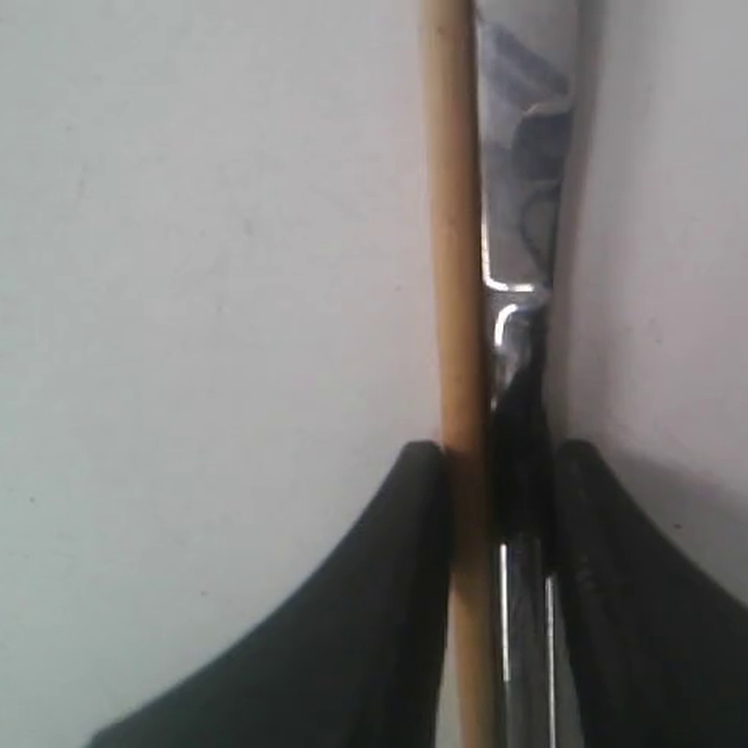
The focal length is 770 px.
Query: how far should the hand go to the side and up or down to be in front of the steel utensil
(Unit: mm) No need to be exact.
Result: right 7 mm, up 59 mm
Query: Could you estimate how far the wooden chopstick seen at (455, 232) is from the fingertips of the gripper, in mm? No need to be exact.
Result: 49 mm
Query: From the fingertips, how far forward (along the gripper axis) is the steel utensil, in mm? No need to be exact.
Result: 6 mm
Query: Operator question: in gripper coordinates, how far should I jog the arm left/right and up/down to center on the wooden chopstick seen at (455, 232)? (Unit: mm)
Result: left 4 mm, up 48 mm
